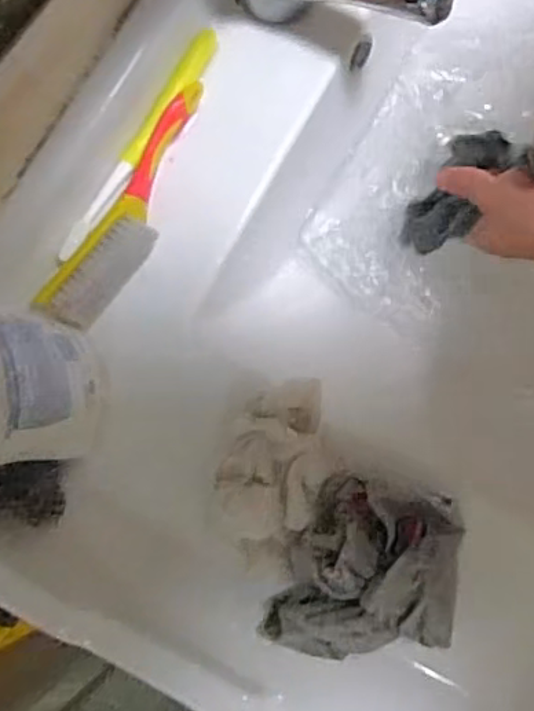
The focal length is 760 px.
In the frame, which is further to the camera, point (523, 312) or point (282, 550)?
point (523, 312)

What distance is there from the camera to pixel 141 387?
523mm

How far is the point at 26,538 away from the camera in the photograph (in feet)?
1.58

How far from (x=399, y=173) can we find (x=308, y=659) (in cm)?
36.4

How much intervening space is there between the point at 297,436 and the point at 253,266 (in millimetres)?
183

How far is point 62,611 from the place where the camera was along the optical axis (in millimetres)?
466

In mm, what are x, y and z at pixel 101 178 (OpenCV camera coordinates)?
(-107, -121, 521)

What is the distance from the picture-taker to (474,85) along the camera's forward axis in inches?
23.74

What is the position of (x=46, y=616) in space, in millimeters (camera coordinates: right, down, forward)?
(-113, 136, 466)

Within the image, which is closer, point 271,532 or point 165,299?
point 271,532

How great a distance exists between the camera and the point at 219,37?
51.4 centimetres

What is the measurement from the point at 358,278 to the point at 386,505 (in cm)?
22.3

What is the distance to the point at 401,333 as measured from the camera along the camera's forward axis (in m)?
0.59

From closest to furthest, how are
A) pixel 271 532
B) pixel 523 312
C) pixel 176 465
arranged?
pixel 271 532, pixel 176 465, pixel 523 312

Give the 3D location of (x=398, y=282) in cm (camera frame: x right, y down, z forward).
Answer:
(10.6, -6.0, 60.0)

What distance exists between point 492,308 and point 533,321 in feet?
0.11

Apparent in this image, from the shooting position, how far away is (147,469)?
20.03 inches

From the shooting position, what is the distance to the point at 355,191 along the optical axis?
61.9cm

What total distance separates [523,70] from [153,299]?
1.164 ft

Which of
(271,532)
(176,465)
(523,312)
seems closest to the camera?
(271,532)

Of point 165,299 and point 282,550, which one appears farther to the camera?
point 165,299

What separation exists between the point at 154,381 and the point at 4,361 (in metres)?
0.14

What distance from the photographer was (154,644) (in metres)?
0.47
